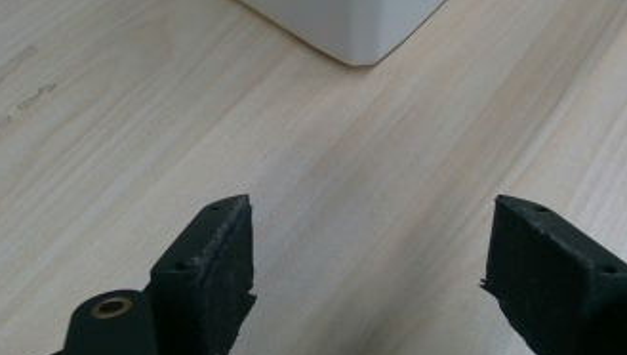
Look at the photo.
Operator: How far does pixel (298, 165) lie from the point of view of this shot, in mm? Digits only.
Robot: 165
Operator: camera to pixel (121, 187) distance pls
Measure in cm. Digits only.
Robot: 16.8
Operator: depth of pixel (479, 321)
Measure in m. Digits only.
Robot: 0.134
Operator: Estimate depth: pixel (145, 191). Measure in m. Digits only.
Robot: 0.166
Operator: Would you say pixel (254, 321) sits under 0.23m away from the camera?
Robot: yes
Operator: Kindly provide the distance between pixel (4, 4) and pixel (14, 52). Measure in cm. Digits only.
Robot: 3.4
